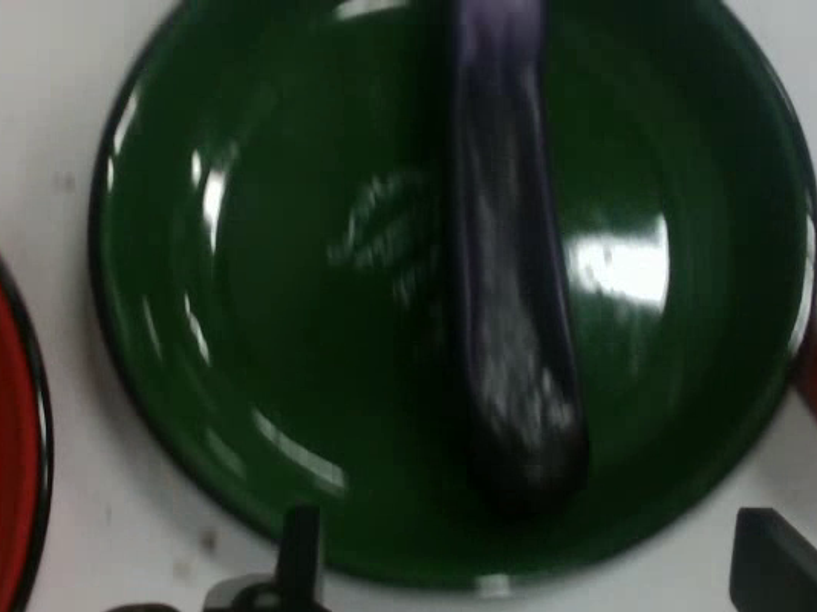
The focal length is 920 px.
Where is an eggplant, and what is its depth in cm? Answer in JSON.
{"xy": [508, 305], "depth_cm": 27.3}
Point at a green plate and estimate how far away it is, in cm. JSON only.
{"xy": [185, 305], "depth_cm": 29.6}
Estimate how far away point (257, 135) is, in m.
0.310
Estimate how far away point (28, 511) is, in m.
0.271
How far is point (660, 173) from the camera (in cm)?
31.1
